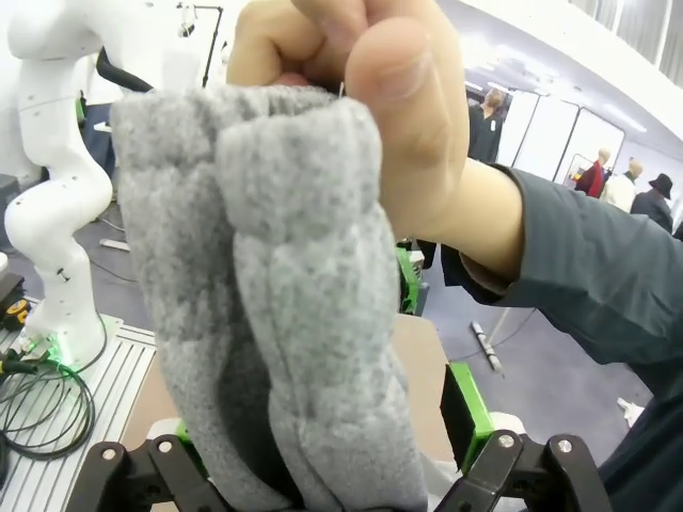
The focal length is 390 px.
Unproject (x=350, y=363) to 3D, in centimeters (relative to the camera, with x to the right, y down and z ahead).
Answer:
(0.1, 1.7, 6.7)

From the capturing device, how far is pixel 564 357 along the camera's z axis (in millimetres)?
2606

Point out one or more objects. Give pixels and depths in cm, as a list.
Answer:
- training pants [288, 320]: 6.4 cm

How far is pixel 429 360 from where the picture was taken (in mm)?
812

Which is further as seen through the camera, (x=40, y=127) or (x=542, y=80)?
(x=542, y=80)

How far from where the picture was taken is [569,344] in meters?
2.796

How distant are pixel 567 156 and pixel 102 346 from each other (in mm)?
5279

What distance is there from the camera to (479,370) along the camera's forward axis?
225.9 centimetres

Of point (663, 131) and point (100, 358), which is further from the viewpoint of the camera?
point (663, 131)

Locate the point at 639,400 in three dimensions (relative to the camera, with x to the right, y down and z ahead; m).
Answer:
(2.357, 1.073, 2.285)

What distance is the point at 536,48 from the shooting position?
3.454 m

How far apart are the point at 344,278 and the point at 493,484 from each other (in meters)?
0.061

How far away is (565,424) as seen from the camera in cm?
195.8

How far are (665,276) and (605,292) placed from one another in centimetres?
6.7

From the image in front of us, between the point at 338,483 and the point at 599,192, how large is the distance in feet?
14.275

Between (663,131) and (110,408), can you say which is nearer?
(110,408)

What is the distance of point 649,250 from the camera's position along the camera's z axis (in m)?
0.232

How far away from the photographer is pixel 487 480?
7.6cm
